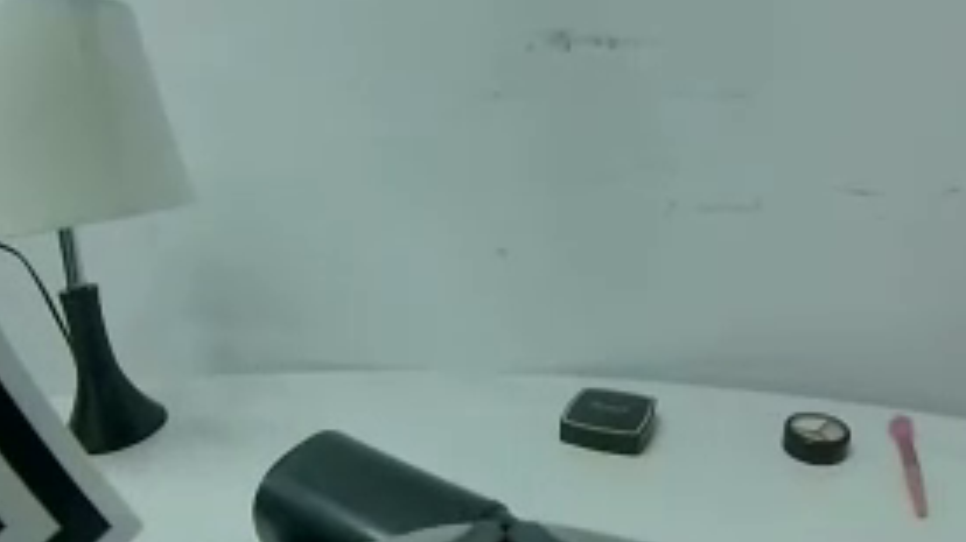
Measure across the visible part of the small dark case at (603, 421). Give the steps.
Real size: about 7.0 cm
Edge pixels: (561, 421), (656, 421)
Apparent size = 656 - 561 = 95 px
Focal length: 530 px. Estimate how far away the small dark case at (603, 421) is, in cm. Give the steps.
Depth = focal length * real size / apparent size = 530 * 7.0 / 95 = 39.1 cm
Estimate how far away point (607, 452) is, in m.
0.368
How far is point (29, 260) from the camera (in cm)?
52.1
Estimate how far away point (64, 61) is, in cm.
29.6
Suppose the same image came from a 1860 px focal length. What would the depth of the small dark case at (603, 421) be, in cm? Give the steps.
Depth = focal length * real size / apparent size = 1860 * 7.0 / 95 = 137.1 cm
